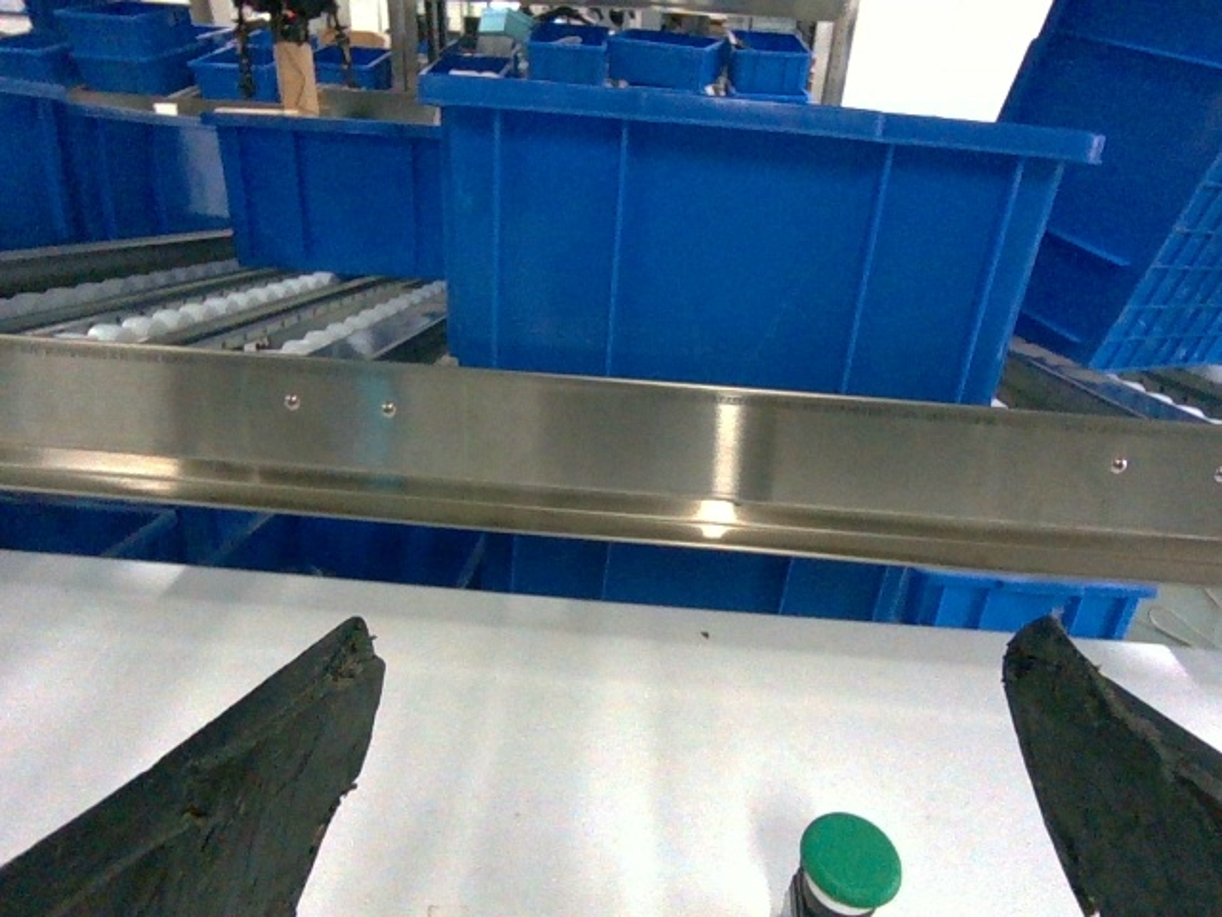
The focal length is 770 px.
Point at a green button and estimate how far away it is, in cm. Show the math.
Pixel: (848, 864)
Edge pixels: (799, 864), (900, 864)
Apparent span = 900 - 799 = 101 px
Actual span ≈ 3.9 cm
Depth = focal length · actual span / apparent span = 770 · 3.9 / 101 = 29.7 cm
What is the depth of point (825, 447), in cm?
43.1
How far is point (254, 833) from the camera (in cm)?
7.5
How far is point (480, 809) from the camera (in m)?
0.387
